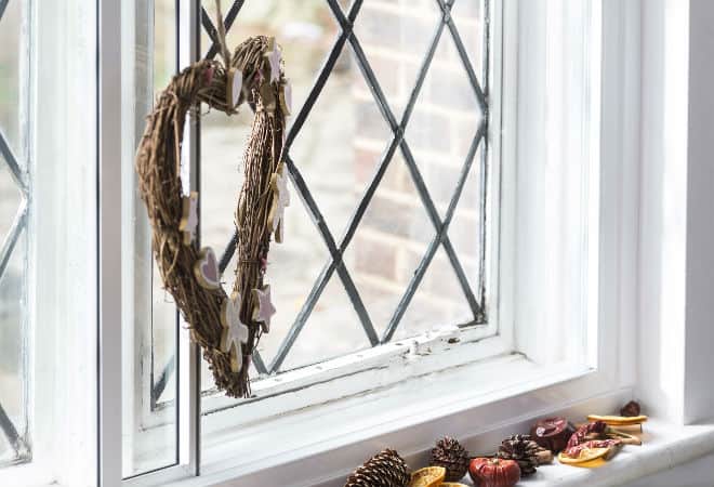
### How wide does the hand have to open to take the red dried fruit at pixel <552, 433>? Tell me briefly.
Around 0.05 m, I'd say.

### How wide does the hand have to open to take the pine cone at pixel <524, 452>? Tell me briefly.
Around 0.05 m, I'd say.

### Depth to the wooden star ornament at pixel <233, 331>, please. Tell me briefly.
The wooden star ornament at pixel <233, 331> sits about 1.45 m away.

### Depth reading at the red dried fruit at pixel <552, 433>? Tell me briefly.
Roughly 1.75 m from the viewpoint.

